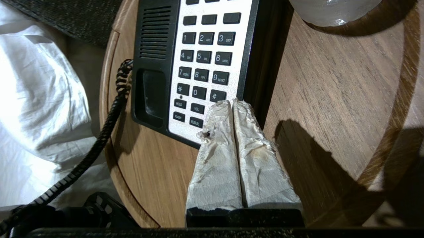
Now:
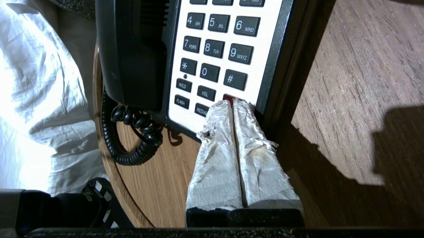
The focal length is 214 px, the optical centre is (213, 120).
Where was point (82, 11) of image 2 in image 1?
[89, 39]
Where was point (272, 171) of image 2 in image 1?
on the gripper
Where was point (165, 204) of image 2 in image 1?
[165, 199]
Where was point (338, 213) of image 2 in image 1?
[297, 185]
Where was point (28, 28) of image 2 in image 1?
[41, 55]
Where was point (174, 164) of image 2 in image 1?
[172, 164]
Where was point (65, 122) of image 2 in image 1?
[69, 139]
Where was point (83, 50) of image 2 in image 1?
[88, 73]
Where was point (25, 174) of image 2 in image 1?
[26, 192]
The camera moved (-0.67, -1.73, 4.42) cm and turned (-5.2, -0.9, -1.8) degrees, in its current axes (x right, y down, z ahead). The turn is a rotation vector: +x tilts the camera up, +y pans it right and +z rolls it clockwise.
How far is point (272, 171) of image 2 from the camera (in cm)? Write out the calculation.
Match in image 1: it moves with the camera, so can't triangulate
Estimated depth ≈ 8.2 cm
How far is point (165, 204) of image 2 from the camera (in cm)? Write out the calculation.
Match in image 1: (165, 199)
Lens distortion: small
Without the rotation = (165, 199) rotated by (5.2, 0.9, 1.8) degrees = (168, 176)
Disparity in y = 176 − 204 = -28 px
Pixels from centre = 176 − 120 = 56 px
Depth = (focal length × move down − pixels from centre × move ahead) ÷ disparity = (214 × (-1.73) − 56 × 4.42) ÷ (-28) = (-370.22 − 247.52) ÷ (-28) = -617.74 ÷ (-28) = 22.1 cm
